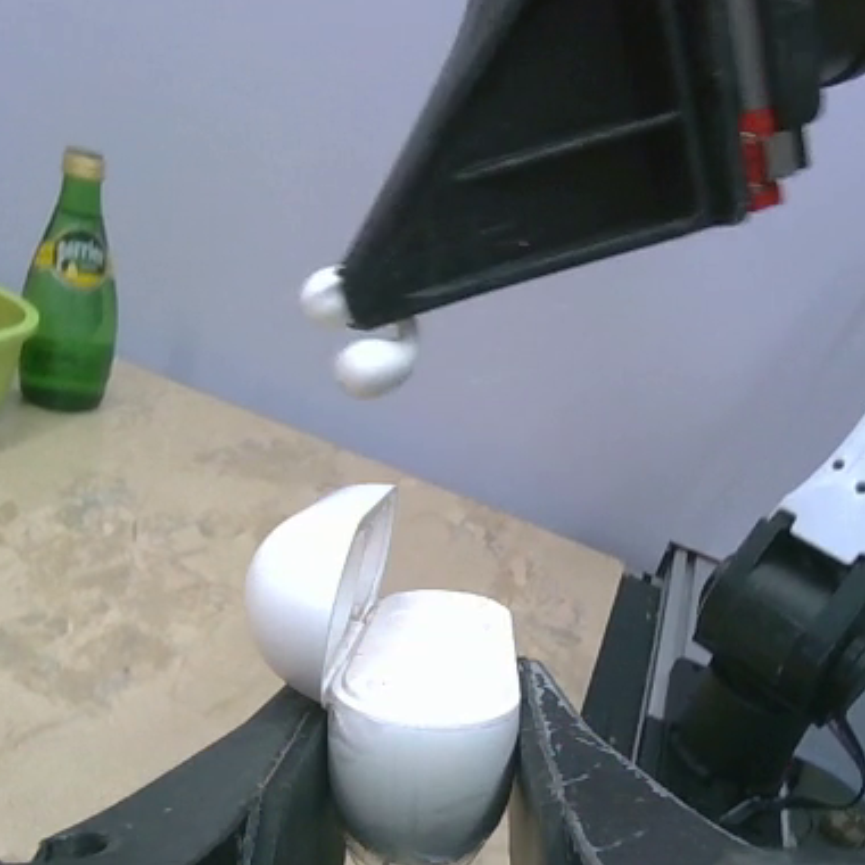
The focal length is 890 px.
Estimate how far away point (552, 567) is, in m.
0.692
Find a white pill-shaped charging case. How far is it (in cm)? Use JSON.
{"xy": [410, 670], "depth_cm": 11.1}
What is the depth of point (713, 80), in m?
0.177
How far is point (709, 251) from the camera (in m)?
0.681
